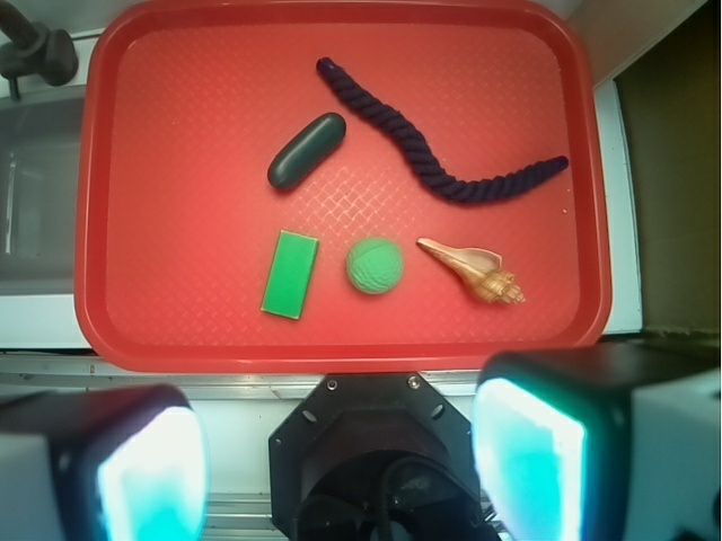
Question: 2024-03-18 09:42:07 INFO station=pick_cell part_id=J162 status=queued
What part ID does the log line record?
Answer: The log line records part ID J162.

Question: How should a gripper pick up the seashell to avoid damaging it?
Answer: Grip it gently around its thicker middle, avoiding the thin edges and pointed tip.

Question: What distance is there between the green knitted ball seen at (373, 266) and pixel (287, 175)? Reply in plain English.
Answer: It comes to 9.4 cm.

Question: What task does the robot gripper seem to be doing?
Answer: It seems to be positioned above a tray of assorted objects, getting ready to pick one up.

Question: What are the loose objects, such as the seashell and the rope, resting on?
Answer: A red tray

Question: I want to know how far the green rectangular block seen at (290, 274) is from the camera. Reply in plain English.
Answer: Maybe 27.7 cm.

